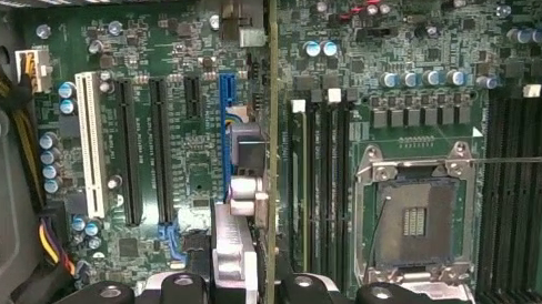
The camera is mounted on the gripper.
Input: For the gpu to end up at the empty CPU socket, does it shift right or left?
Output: right
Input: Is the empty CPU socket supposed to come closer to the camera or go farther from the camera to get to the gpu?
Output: closer
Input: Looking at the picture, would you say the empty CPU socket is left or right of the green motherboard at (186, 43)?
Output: right
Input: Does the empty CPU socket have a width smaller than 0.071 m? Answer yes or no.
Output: yes
